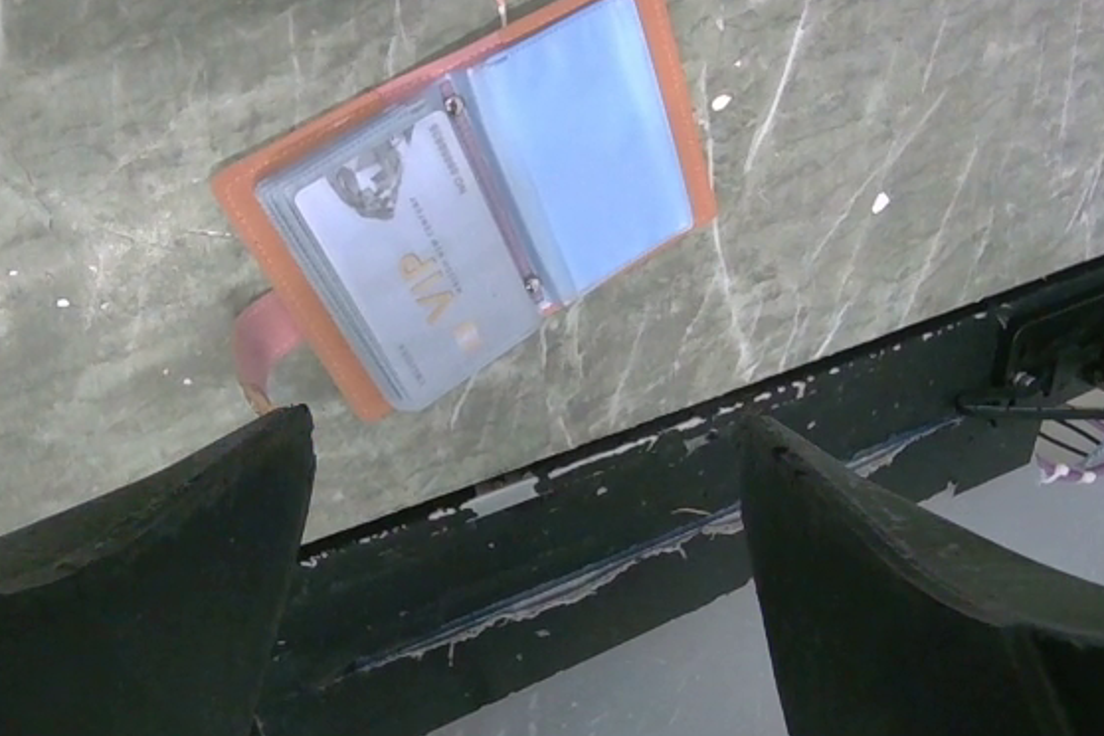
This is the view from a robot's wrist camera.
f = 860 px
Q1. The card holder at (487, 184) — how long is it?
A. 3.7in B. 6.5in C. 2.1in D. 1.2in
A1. B

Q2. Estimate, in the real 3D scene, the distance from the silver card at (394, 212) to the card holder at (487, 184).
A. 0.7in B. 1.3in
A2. B

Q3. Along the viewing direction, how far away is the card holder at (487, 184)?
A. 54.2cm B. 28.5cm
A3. B

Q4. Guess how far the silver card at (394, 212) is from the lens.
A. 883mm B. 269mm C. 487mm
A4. B

